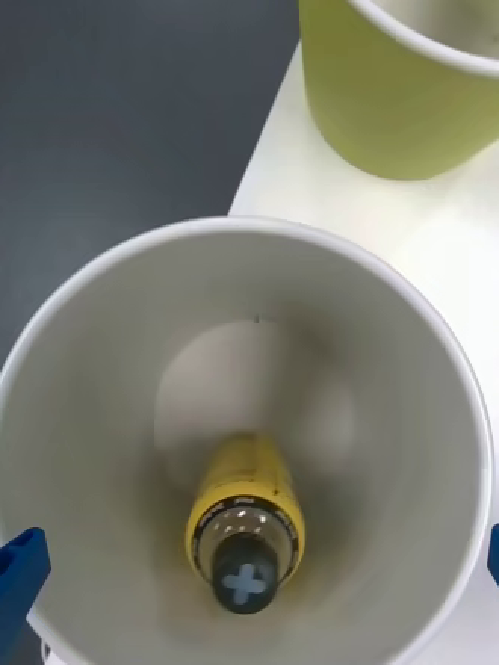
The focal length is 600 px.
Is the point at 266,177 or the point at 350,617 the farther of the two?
the point at 266,177

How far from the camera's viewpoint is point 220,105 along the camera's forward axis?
1.156 m

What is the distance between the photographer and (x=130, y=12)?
1212 mm

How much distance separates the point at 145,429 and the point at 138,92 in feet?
3.077

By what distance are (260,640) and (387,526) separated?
92mm

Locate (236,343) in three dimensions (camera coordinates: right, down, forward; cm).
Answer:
(-1.0, 0.9, 46.2)

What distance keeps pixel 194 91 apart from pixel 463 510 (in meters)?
1.086

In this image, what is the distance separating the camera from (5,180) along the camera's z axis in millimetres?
1250

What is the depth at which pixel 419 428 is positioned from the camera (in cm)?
30.4

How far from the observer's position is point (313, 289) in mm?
313

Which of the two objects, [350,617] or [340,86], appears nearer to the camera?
[350,617]

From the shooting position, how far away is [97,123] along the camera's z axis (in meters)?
1.214

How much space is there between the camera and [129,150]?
119.6 centimetres

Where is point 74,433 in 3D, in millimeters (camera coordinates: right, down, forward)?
(-90, 52, 308)

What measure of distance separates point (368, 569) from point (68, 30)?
1.256m

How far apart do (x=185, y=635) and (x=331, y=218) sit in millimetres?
316

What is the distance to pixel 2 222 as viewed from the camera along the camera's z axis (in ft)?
4.084

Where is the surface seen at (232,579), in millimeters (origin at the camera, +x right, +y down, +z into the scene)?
(-7, 103, 241)

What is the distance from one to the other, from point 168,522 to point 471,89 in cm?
30.6

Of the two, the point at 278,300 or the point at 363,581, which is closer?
the point at 363,581

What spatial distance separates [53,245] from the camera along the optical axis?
1.217 m

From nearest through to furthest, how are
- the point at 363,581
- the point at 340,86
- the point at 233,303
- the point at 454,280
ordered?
the point at 363,581
the point at 340,86
the point at 233,303
the point at 454,280

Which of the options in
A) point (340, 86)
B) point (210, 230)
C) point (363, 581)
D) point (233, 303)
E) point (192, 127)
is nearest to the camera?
point (210, 230)
